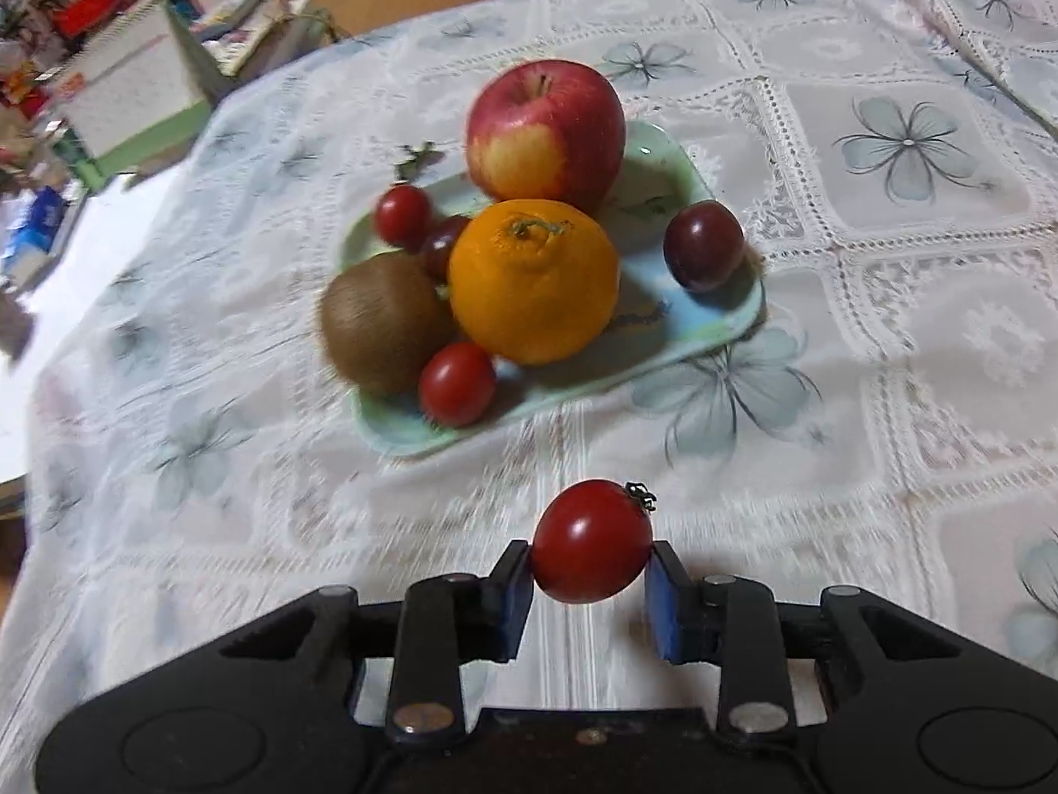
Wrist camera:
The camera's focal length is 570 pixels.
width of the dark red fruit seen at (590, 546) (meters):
0.028
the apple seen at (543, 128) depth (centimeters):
21.2
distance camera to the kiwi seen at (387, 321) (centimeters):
22.1
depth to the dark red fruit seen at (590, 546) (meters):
0.126
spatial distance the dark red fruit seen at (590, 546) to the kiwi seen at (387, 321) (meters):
0.144
